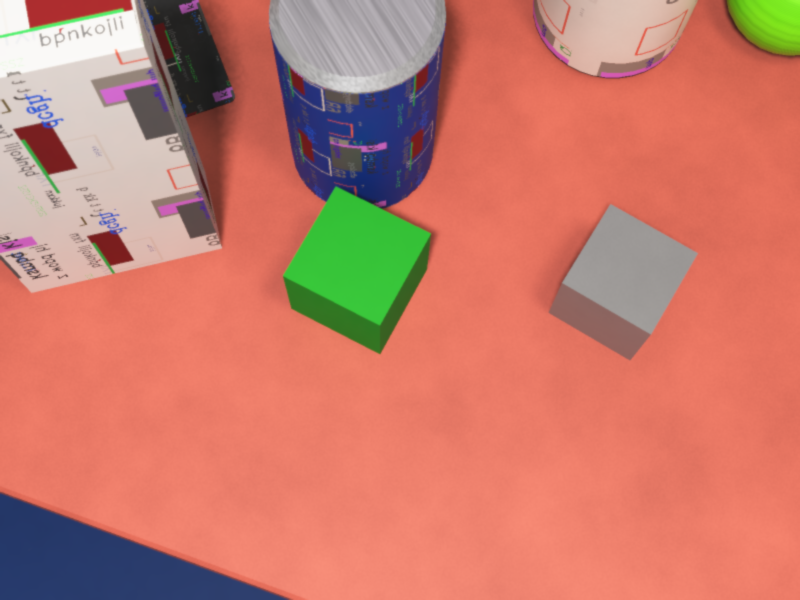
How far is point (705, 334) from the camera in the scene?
1.676 feet

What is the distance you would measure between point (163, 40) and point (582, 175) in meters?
0.212

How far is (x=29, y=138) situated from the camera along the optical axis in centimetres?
38.5

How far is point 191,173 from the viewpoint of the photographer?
1.445ft

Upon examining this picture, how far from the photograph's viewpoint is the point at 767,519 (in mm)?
486

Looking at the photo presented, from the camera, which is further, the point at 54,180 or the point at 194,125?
the point at 194,125

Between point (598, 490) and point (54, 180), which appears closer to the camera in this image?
point (54, 180)

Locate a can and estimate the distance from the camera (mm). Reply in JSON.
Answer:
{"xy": [360, 92], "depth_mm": 414}

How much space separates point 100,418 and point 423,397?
14.1 cm

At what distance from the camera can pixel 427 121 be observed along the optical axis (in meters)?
0.469

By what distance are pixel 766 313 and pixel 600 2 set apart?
0.517 ft

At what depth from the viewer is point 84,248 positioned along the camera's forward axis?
48.1 cm

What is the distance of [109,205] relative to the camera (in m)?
0.449

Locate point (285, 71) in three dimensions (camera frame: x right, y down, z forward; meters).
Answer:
(-0.043, -0.086, 0.428)

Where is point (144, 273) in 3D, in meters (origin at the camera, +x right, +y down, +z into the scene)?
(-0.116, -0.012, 0.516)

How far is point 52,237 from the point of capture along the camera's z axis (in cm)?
46.3

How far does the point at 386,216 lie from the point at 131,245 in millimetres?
111

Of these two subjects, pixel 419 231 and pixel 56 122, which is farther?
pixel 419 231

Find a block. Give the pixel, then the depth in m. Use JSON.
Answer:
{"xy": [622, 282], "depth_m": 0.474}
